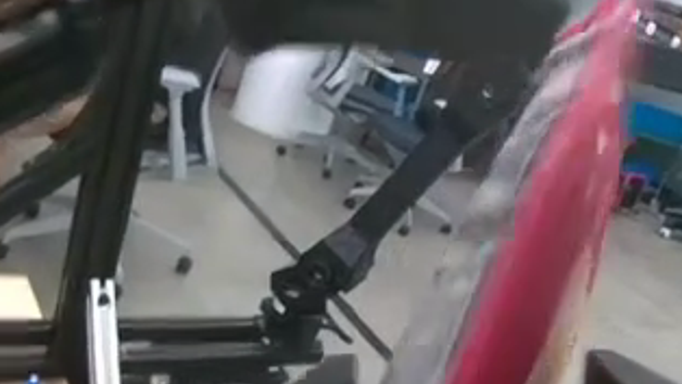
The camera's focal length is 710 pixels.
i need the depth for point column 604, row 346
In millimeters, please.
3298 mm
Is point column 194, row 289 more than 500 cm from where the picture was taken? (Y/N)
N
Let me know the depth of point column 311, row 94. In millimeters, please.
5099 mm
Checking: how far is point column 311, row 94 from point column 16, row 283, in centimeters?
436.7 cm
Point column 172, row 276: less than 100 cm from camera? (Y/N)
N
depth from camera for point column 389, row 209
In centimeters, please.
74.2 cm
